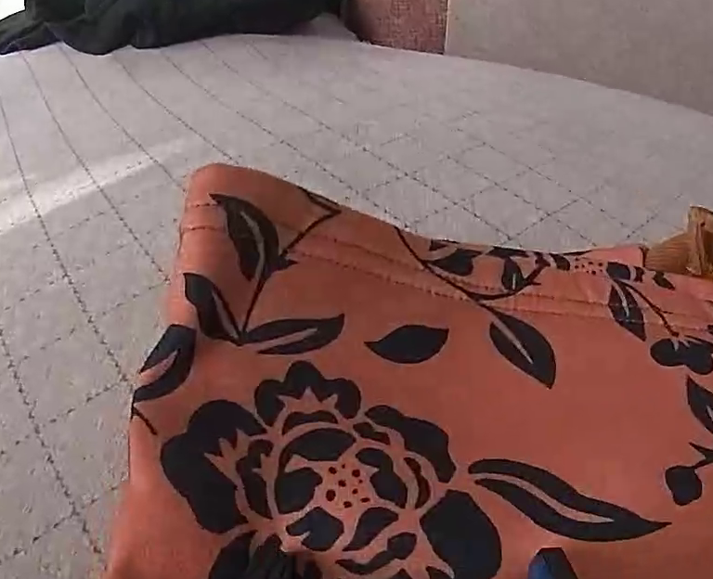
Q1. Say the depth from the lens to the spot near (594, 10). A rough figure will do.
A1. Its depth is about 49 centimeters.

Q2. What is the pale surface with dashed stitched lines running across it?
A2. It looks like a quilted bed cover or mattress.

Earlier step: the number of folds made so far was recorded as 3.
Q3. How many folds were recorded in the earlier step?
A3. 3 folds

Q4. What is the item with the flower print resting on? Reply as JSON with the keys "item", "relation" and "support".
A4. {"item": "flower-print fabric", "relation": "on", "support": "light quilted surface"}

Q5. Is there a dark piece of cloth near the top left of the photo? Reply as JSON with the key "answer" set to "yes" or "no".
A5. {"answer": "yes"}

